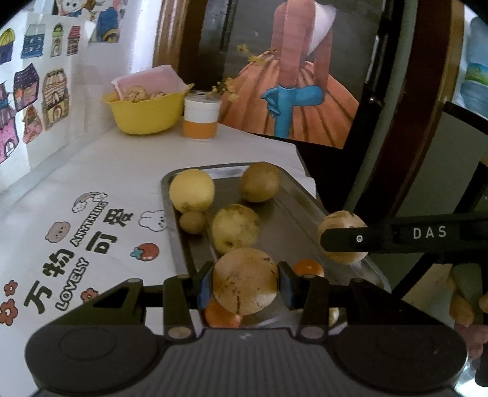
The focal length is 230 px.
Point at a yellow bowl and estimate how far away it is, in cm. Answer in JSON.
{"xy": [151, 116], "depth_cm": 41.6}
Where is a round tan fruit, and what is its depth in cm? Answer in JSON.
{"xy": [246, 273], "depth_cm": 12.5}
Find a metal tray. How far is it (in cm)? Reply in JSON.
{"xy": [292, 215], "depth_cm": 30.6}
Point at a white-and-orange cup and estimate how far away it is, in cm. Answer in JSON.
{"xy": [202, 106], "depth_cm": 43.2}
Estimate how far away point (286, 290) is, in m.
0.11
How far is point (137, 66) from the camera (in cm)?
48.6
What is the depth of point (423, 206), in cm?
57.7
